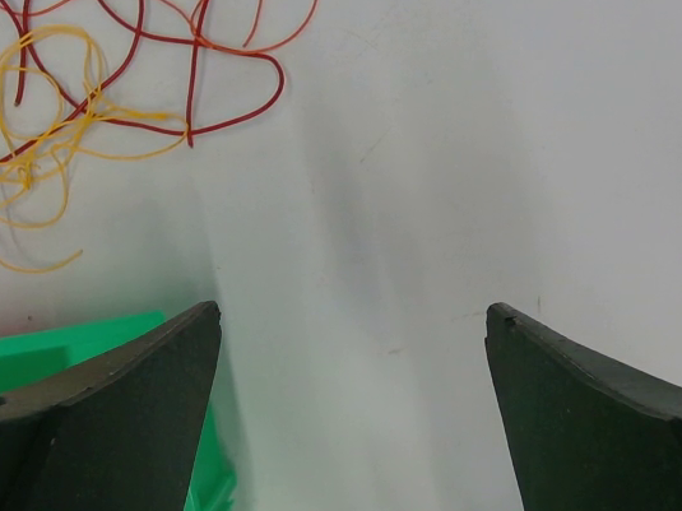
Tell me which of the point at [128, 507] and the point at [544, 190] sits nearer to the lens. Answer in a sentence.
For the point at [128, 507] versus the point at [544, 190], closer to the camera is the point at [128, 507].

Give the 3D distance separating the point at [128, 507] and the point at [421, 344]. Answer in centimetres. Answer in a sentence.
A straight line from the point at [128, 507] to the point at [421, 344] would be 26.5 cm long.

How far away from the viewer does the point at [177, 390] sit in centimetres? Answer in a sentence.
The z-distance from the camera to the point at [177, 390] is 11.5 cm.

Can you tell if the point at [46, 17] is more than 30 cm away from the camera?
yes

